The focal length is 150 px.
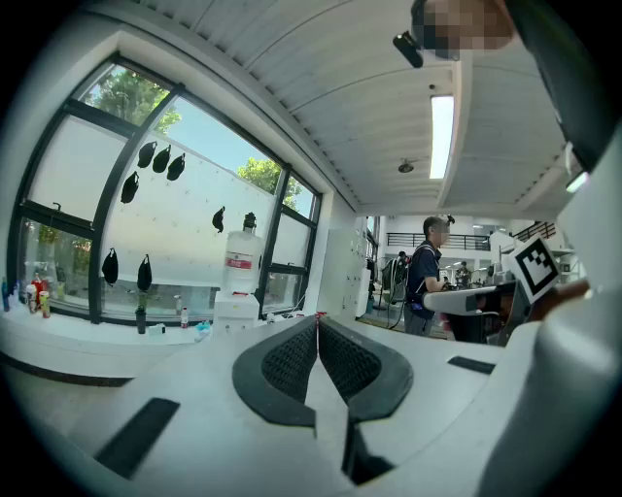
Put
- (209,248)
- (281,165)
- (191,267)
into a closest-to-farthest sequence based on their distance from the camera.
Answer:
(191,267) → (209,248) → (281,165)

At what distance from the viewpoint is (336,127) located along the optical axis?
5.128 ft

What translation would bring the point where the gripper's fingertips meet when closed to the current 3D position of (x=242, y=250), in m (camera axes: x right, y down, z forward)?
(-0.494, -0.030, 0.830)

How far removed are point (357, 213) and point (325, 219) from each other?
56.21 inches

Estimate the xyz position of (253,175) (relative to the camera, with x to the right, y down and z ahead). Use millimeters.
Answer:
(-751, -896, 1632)

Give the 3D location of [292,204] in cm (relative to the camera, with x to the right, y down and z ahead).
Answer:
(-34.5, -68.0, 223.9)

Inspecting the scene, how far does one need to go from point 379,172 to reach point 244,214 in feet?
7.367

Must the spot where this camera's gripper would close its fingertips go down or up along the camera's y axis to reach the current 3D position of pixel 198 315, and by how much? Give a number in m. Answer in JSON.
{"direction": "down", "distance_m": 0.637}

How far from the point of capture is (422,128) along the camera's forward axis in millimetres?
1219

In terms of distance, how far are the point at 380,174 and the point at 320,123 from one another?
1.349 m

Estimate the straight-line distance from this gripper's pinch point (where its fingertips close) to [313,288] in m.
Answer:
2.395

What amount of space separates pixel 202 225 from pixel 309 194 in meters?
1.884

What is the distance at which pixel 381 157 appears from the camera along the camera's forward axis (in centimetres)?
191.4

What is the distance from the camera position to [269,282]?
1.954m

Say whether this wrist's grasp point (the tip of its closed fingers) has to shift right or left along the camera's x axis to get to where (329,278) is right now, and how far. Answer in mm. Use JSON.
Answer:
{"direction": "right", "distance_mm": 245}

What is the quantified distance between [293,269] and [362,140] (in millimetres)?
2127

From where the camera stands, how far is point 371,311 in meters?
3.279

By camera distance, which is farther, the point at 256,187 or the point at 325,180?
the point at 325,180

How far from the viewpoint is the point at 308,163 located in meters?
1.981

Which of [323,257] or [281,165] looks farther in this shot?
[323,257]

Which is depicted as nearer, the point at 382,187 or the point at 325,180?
the point at 325,180

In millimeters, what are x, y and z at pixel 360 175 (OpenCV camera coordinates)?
(840, -1327, 2465)

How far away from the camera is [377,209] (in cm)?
333.3

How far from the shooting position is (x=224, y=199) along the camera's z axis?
4.478 ft

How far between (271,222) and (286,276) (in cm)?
86.1

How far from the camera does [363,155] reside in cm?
197.0

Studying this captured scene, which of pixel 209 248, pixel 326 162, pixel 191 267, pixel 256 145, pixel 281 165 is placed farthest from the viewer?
pixel 326 162
